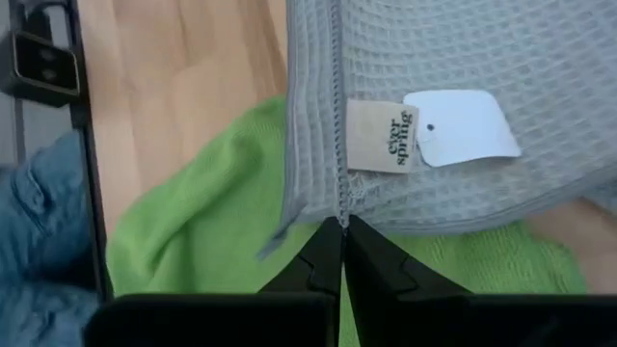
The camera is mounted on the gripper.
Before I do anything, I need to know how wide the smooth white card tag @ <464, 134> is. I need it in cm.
4.0 cm

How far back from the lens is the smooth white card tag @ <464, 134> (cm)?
14.1 cm

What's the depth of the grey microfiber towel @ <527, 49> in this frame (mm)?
147 mm

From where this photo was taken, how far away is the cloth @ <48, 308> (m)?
0.621 m

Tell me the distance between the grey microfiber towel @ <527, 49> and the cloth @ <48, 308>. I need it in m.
0.854 m

